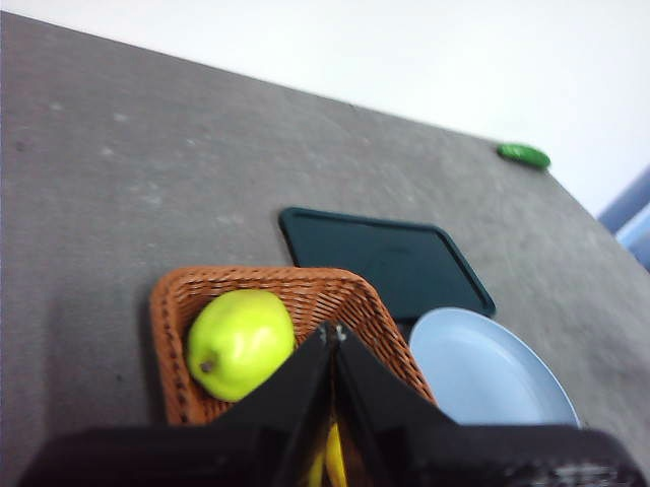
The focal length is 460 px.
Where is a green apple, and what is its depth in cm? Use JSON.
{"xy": [240, 340], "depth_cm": 29.8}
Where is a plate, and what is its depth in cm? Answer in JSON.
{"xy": [485, 377], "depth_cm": 50.0}
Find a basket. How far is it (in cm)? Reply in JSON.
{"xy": [317, 296], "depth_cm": 41.2}
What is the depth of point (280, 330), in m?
0.321
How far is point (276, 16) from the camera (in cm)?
72.3
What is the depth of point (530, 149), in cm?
108.4
